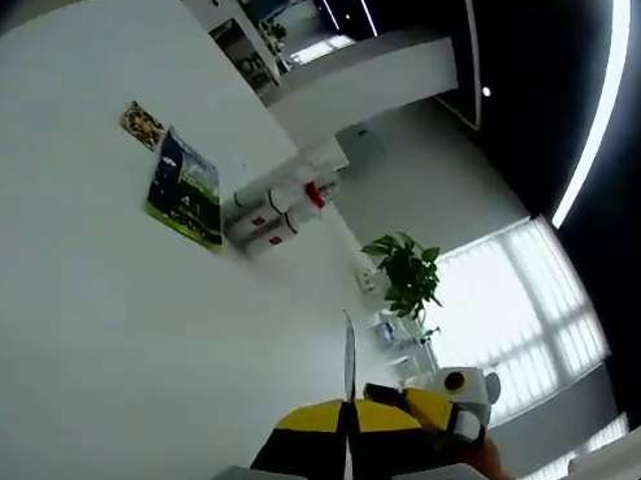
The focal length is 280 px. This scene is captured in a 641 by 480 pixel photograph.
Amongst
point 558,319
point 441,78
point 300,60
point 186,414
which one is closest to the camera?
point 186,414

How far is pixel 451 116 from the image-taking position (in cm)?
322.6

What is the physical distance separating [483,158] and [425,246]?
4.620ft

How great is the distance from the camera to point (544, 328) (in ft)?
5.97

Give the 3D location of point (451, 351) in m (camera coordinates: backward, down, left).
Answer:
(-2.099, 0.976, -1.166)

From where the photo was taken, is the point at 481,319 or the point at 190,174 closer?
the point at 190,174

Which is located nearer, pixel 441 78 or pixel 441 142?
pixel 441 78

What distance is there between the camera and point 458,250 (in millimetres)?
2454

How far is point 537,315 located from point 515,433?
1136 millimetres

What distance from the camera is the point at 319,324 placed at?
1.701ft

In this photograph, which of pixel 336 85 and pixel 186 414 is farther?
pixel 336 85

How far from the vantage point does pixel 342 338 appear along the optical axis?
0.61 metres

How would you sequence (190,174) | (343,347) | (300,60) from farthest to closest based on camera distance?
(300,60) > (343,347) > (190,174)

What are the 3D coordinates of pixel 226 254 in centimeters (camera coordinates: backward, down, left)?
(-34.0, 1.6, 12.1)

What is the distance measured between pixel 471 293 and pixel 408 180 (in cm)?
144.1

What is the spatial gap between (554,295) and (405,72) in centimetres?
267.1

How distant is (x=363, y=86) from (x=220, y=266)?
106.57 inches

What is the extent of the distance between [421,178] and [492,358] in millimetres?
2044

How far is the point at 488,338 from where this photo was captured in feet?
6.60

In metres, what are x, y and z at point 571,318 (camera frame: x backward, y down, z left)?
(-1.724, 0.657, -2.389)

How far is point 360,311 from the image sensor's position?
3.055 ft

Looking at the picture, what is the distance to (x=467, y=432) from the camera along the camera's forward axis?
15.7 centimetres

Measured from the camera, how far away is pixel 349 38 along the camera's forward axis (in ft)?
15.10
